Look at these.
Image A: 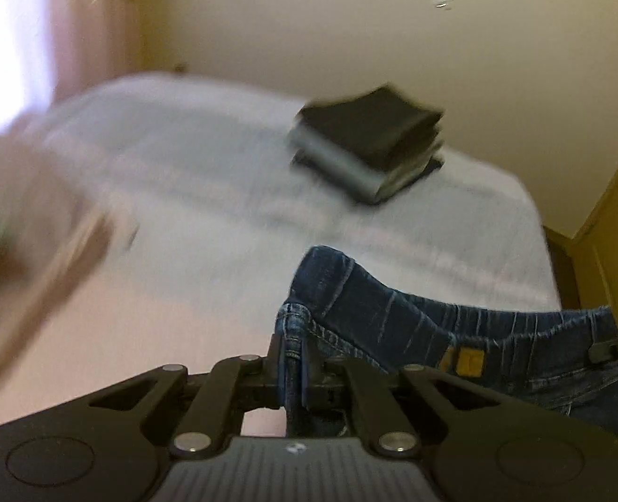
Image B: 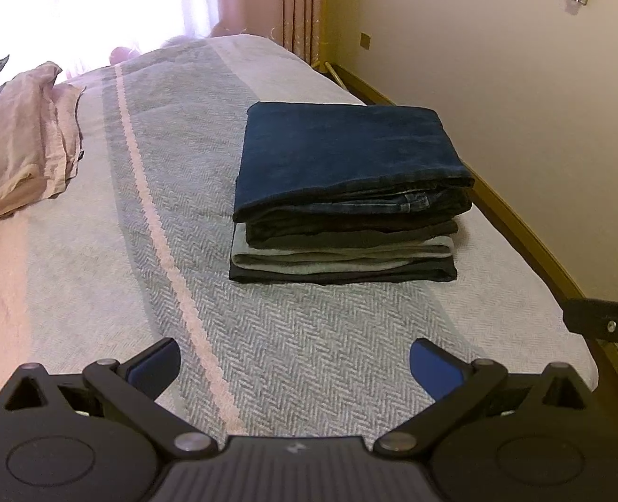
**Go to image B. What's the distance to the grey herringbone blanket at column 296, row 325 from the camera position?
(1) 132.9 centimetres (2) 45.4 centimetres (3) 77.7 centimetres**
(2) 45.4 centimetres

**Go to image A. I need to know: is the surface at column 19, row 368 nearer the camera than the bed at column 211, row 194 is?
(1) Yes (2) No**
(1) Yes

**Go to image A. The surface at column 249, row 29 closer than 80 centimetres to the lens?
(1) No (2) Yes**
(1) No

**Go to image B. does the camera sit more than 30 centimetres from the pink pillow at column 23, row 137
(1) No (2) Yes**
(2) Yes

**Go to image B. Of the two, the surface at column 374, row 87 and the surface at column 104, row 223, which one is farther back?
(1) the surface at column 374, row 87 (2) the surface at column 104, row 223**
(1) the surface at column 374, row 87

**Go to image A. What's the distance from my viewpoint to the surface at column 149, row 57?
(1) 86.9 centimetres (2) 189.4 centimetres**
(2) 189.4 centimetres

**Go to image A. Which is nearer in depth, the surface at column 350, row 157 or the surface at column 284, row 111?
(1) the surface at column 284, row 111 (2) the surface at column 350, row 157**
(2) the surface at column 350, row 157

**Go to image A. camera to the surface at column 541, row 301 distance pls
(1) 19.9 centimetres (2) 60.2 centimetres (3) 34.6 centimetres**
(2) 60.2 centimetres

